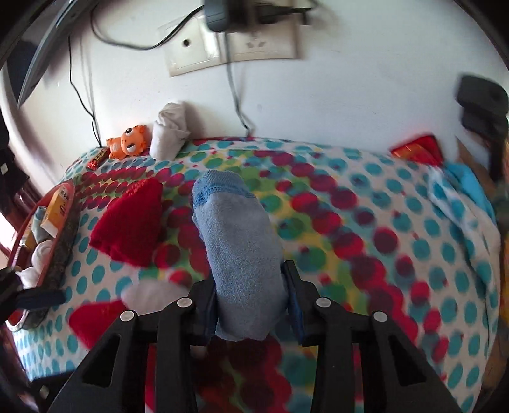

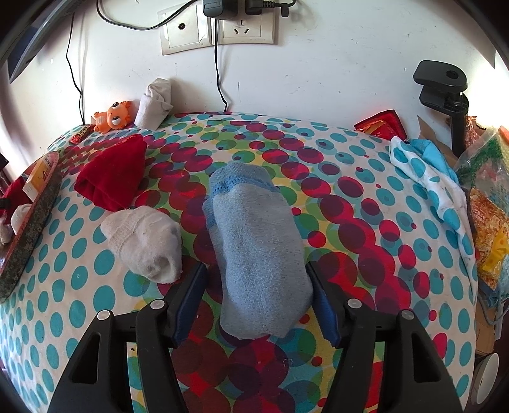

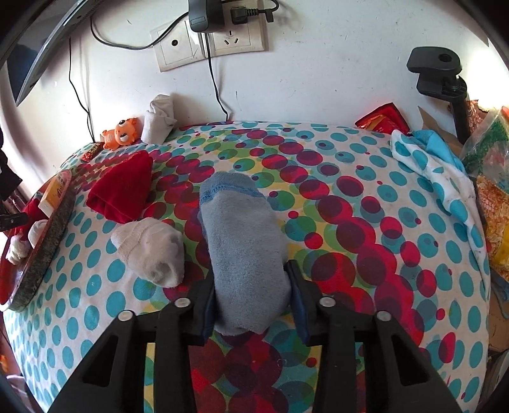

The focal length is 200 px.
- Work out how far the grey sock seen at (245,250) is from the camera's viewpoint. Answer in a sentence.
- I'd say 0.098 m.
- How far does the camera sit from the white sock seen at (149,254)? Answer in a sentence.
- It's about 0.111 m away.
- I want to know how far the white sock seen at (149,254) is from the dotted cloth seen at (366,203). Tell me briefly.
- Just about 0.178 m.
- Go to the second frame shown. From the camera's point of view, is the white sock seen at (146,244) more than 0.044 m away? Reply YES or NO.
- YES
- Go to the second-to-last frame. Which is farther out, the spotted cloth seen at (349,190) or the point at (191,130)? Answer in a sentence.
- I think the point at (191,130).
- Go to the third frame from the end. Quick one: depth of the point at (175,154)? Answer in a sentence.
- That's 0.264 m.
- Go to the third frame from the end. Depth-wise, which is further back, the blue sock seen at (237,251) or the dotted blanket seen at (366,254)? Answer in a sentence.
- The dotted blanket is further away.
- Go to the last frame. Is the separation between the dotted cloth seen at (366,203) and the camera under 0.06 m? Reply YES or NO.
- NO
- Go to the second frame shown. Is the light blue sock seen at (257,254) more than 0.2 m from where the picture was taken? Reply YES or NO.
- NO
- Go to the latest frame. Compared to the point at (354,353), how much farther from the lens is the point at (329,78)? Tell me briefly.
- 0.162 m, approximately.
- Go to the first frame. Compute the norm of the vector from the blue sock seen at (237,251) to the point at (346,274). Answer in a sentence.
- It's about 0.092 m.
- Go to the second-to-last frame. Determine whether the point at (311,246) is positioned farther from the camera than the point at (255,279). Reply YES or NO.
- YES
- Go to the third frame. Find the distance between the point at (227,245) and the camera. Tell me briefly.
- 0.101 m.
